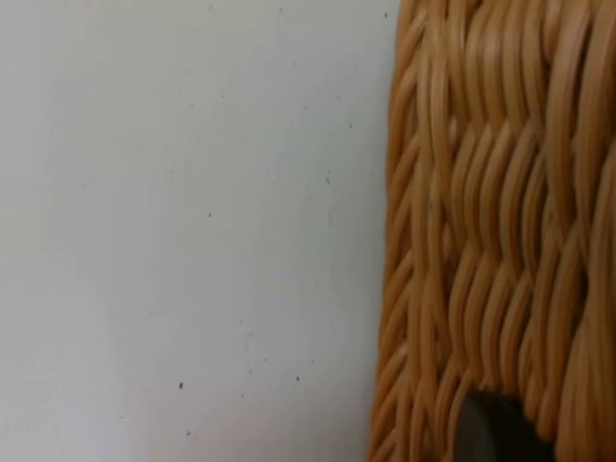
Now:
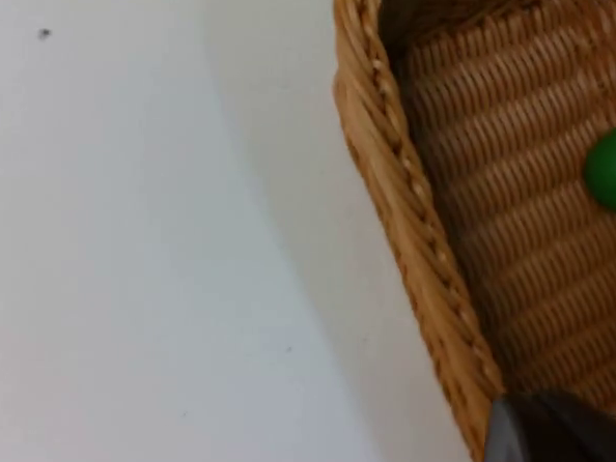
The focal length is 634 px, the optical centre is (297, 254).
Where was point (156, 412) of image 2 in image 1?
out of view
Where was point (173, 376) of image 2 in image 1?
out of view
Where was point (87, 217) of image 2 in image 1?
out of view
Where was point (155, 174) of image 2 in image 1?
out of view
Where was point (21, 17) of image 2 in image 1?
out of view
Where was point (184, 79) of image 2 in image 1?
out of view
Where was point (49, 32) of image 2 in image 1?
out of view
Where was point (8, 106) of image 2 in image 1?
out of view
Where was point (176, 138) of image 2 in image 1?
out of view
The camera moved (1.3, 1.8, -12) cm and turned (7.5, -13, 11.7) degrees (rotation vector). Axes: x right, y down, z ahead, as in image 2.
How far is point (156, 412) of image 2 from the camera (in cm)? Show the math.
Same point in image 1: out of view, so can't triangulate
Estimated depth: about 26.9 cm
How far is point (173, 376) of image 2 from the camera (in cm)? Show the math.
Same point in image 1: out of view, so can't triangulate
Estimated depth: about 27.2 cm
